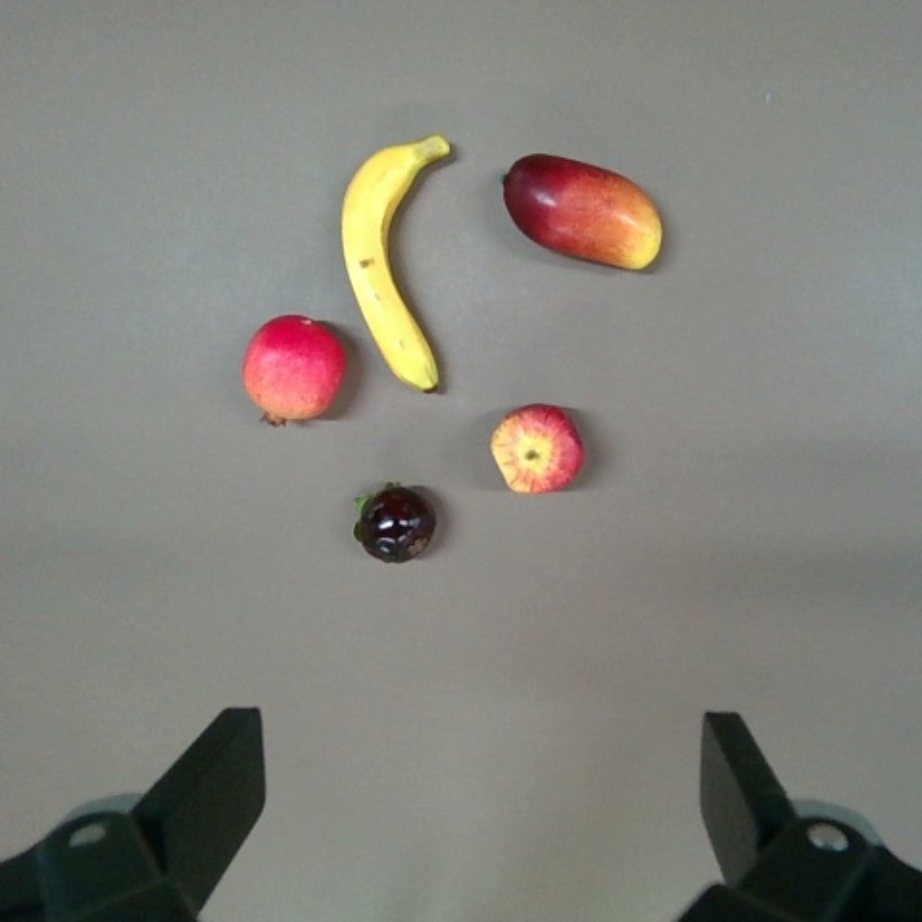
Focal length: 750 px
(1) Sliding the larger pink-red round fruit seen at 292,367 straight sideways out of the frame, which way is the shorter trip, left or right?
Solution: Left
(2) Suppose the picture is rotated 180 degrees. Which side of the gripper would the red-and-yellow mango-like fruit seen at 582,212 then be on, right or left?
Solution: Left
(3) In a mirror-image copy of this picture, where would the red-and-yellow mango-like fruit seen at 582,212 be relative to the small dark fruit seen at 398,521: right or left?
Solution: Left
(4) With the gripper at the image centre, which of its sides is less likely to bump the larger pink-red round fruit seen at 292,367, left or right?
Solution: Right
